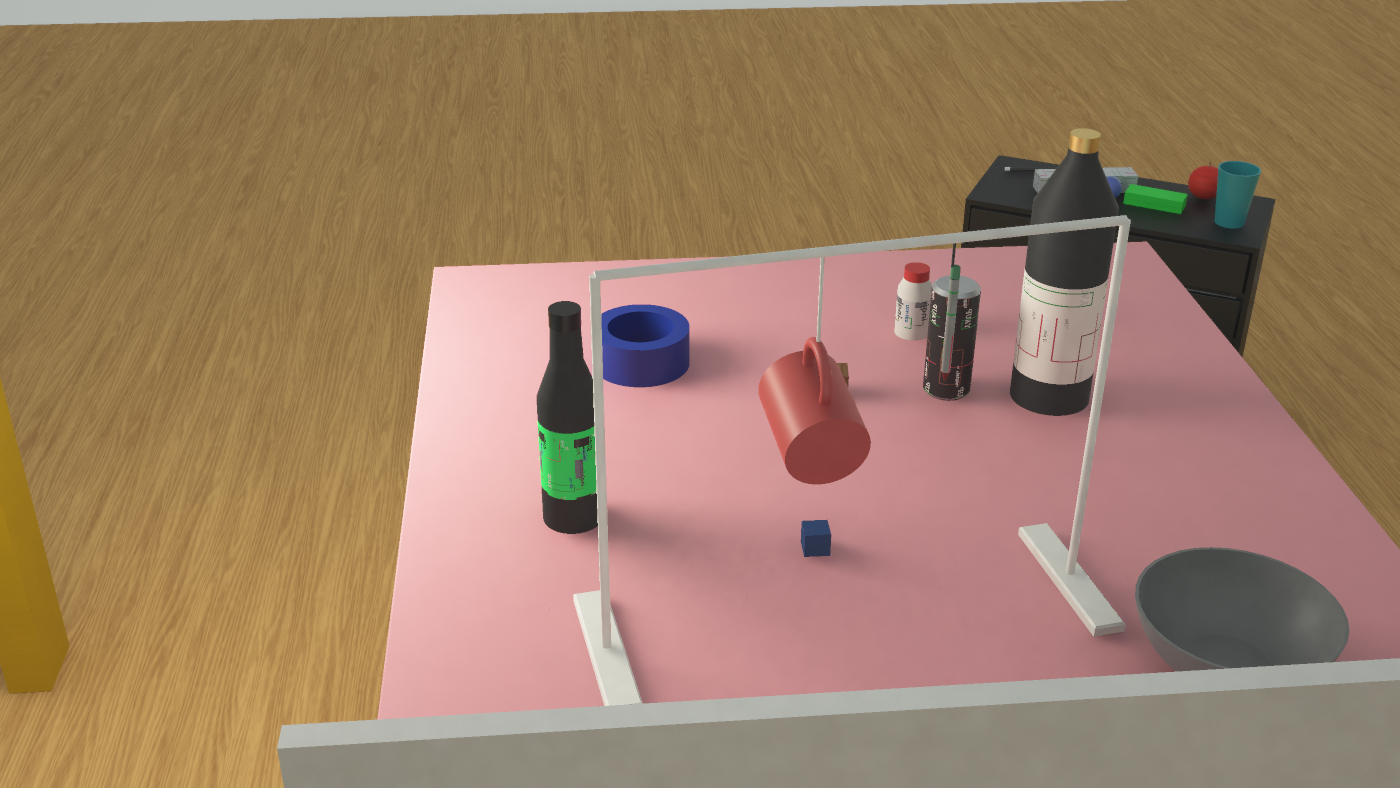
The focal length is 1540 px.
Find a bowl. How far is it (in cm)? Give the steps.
Position in the image: (1237, 611)
Endpoints: (1138, 612), (1336, 600)
Size in pixels = sqrt((1336 - 1138)^2 + (612 - 600)^2) = 198 px
Physical size ≈ 16.6 cm
Depth = focal length * physical size / size in pixels = 1540 * 16.6 / 198 = 129.1 cm
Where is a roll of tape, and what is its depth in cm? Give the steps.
Position in the image: (644, 357)
Endpoints: (602, 345), (689, 345)
Size in pixels = 689 - 602 = 87 px
Physical size ≈ 9.9 cm
Depth = focal length * physical size / size in pixels = 1540 * 9.9 / 87 = 175.2 cm
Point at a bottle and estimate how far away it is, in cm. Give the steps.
Position in the image: (567, 427)
Endpoints: (537, 418), (593, 416)
Size in pixels = sqrt((593 - 537)^2 + (418 - 416)^2) = 56 px
Physical size ≈ 5.3 cm
Depth = focal length * physical size / size in pixels = 1540 * 5.3 / 56 = 145.8 cm
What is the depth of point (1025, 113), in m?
4.861
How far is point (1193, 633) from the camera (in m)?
1.365
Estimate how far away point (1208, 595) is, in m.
1.382
